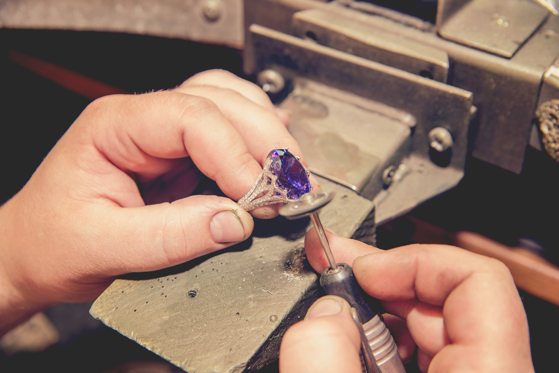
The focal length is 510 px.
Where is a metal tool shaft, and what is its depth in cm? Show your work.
Location: (323, 239)
Edges: (312, 212), (335, 268)
Span in the image = √((335 − 312)² + (268 − 212)²) = 61 px
Physical span ≈ 2.1 cm
Depth = focal length × physical span ÷ span in the image = 510 × 2.1 ÷ 61 = 17.6 cm
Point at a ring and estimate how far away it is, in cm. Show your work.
Location: (278, 181)
Edges: (243, 208), (300, 163)
Span in the image = √((300 − 243)² + (208 − 163)²) = 73 px
Physical span ≈ 2.7 cm
Depth = focal length × physical span ÷ span in the image = 510 × 2.7 ÷ 73 = 18.9 cm
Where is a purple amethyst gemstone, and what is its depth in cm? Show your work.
Location: (289, 174)
Edges: (275, 150), (302, 195)
Span in the image = √((302 − 275)² + (195 − 150)²) = 52 px
Physical span ≈ 1.9 cm
Depth = focal length × physical span ÷ span in the image = 510 × 1.9 ÷ 52 = 18.6 cm
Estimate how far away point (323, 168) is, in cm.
22.3
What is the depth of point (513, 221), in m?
0.270
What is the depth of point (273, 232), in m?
0.209
